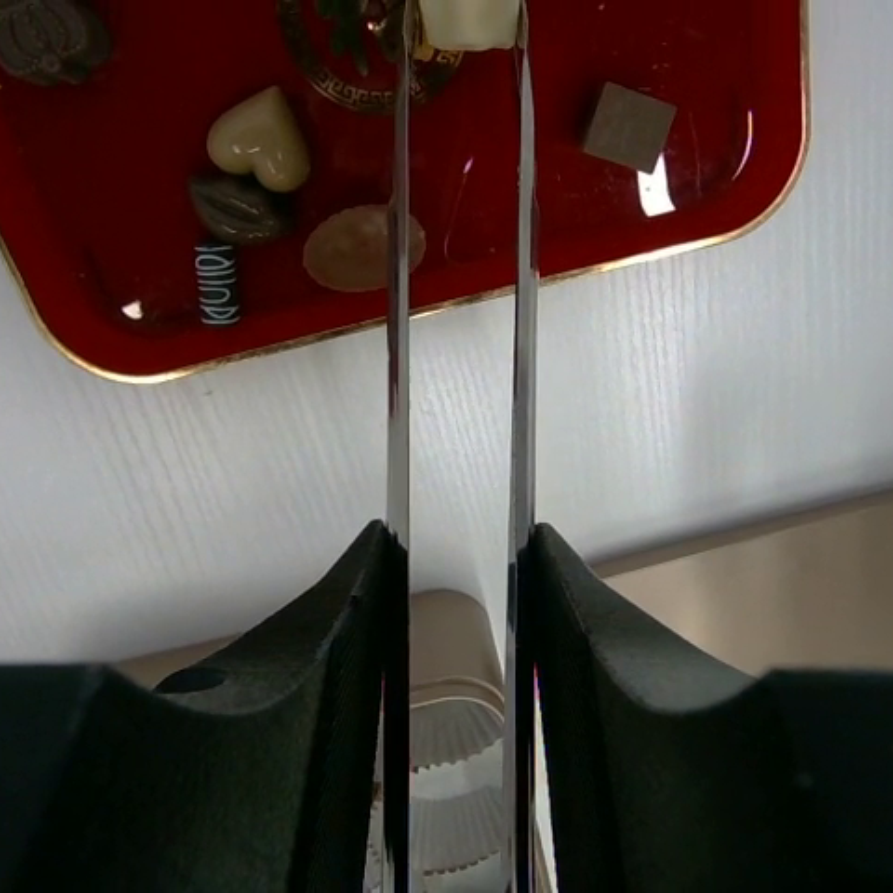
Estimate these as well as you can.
In the camera view, does sliding the brown square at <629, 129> toward the cream heart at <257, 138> mean moving it right or left?
A. left
B. right
A.
Looking at a transparency of this image from the side where it reads correctly, is the red tray at <95, 227> to the right or left?
A. left
B. right
A.
For the shortest reach from an image edge to the brown square, should the arm enter from the right or left edge?
A. right
B. left
A.
